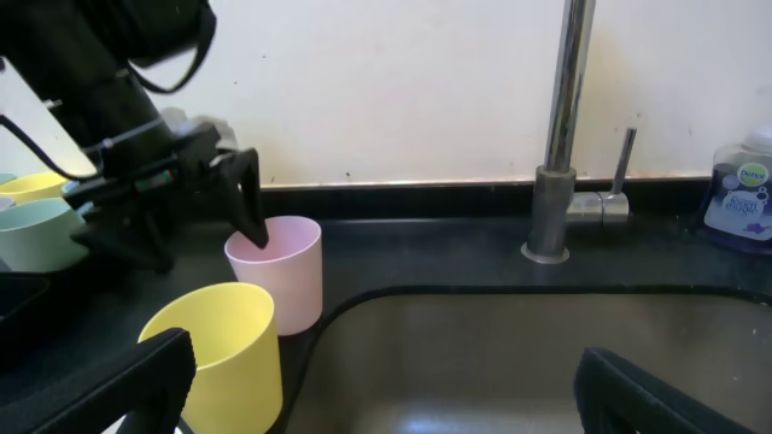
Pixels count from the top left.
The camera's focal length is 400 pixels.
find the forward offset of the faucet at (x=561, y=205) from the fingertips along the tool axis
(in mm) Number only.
285
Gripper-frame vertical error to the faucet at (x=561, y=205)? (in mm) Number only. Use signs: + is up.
-95
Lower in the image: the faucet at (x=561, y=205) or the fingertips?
the fingertips
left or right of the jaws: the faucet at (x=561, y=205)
right
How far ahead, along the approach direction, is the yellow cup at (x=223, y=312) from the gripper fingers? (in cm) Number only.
13.5
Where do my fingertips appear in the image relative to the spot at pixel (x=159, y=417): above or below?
above
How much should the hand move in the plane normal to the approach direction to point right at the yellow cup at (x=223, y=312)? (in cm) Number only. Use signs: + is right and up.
(-11.2, -10.6)
